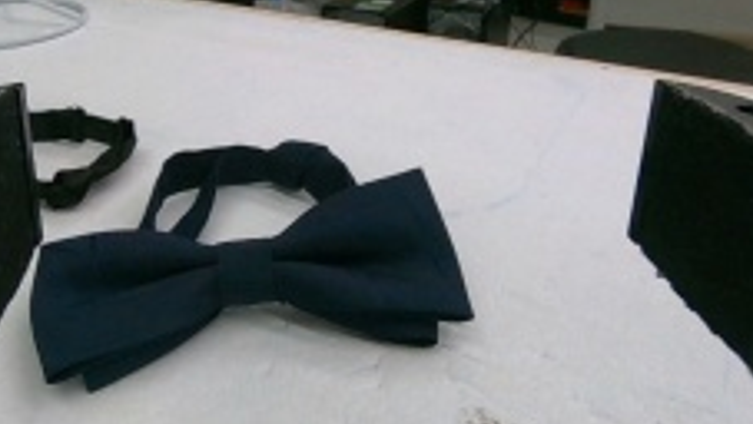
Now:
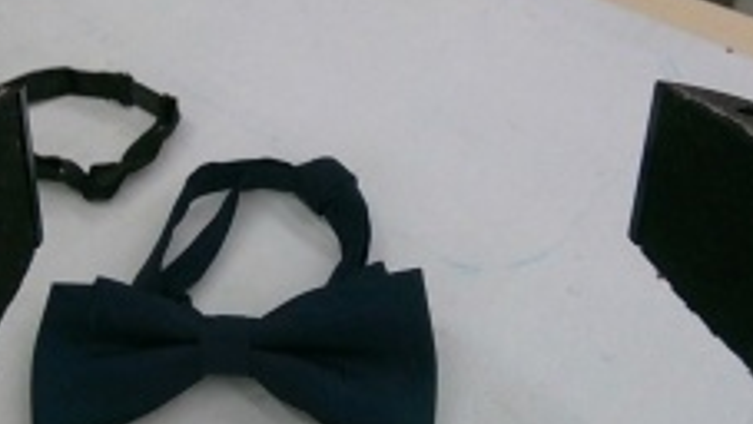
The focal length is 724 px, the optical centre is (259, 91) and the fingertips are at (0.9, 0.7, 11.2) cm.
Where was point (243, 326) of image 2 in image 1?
[260, 243]
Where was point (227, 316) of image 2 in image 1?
[239, 241]
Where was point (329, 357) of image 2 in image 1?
[352, 261]
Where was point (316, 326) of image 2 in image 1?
[335, 229]
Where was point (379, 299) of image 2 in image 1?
[389, 199]
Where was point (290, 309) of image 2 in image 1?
[304, 222]
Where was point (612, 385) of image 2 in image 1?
[612, 271]
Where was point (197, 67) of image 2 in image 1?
[142, 115]
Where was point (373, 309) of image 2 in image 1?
[385, 208]
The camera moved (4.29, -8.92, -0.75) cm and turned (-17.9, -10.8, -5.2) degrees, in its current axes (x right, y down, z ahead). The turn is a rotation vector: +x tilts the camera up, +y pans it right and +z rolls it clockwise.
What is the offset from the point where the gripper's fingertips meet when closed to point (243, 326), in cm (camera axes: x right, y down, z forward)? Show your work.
Match in image 1: (260, 243)
Lens distortion: small
Corrected for the turn = (260, 243) rotated by (17.9, 10.8, 5.2) degrees = (394, 20)
Shift in y = 20 - 326 = -306 px
Pixels from centre = 20 - 91 = -71 px
Depth = (focal length · move down - pixels from centre · move ahead) / shift = (724 · (-8.92) - (-71) · (-0.75)) / (-306) = (-6458.08 - 53.25) / (-306) = -6511.33 / (-306) = 21.3 cm
Right of the camera = (x - centre x) · depth / focal length = (243 - 259) · 21.3 / 724 = -0.5 cm
Down from the camera = (y - centre y) · depth / focal length = (326 - 91) · 21.3 / 724 = 6.9 cm
Offset = (right, down, depth) - fingertips = (-0.5, 6.9, 21.3) - (0.9, 0.7, 11.2) = (-1.4, 6.2, 10.1) cm
Between the fingers? no
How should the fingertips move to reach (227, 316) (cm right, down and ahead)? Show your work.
Match in image 1: (239, 241)
Lens distortion: small
Corrected for the turn = (239, 241) rotated by (17.9, 10.8, 5.2) degrees = (373, 16)
Shift in y = 16 - 316 = -300 px
Pixels from centre = 16 - 91 = -75 px
Depth = (focal length · move down - pixels from centre · move ahead) / shift = (724 · (-8.92) - (-75) · (-0.75)) / (-300) = (-6458.08 - 56.25) / (-300) = -6514.33 / (-300) = 21.7 cm
Right of the camera = (x - centre x) · depth / focal length = (227 - 259) · 21.7 / 724 = -1.0 cm
Down from the camera = (y - centre y) · depth / focal length = (316 - 91) · 21.7 / 724 = 6.7 cm
Offset = (right, down, depth) - fingertips = (-1.0, 6.7, 21.7) - (0.9, 0.7, 11.2) = (-1.9, 6.0, 10.5) cm
Between the fingers? no
